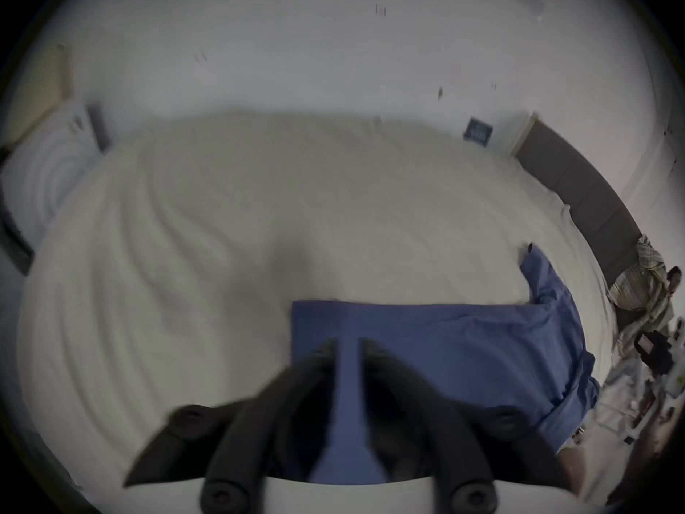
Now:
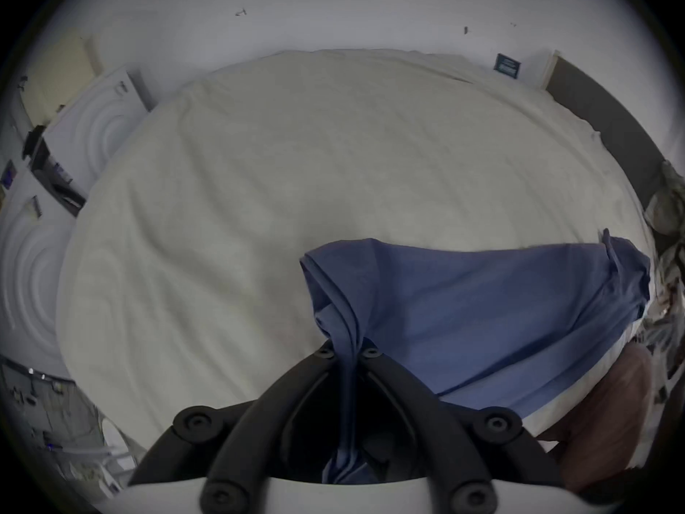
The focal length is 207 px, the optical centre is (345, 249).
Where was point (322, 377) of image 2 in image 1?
on the gripper
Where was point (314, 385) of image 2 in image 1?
on the gripper
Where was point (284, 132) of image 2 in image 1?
[168, 305]
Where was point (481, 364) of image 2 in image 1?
out of view
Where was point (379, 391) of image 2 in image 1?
on the gripper
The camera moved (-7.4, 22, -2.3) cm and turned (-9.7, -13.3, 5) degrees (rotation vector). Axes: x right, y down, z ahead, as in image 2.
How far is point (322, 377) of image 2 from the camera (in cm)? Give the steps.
Same point in image 1: it moves with the camera, so can't triangulate
Depth by eye ≈ 7.1 cm
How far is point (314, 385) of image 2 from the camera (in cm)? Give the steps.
Same point in image 1: it moves with the camera, so can't triangulate
Depth by eye ≈ 6.6 cm
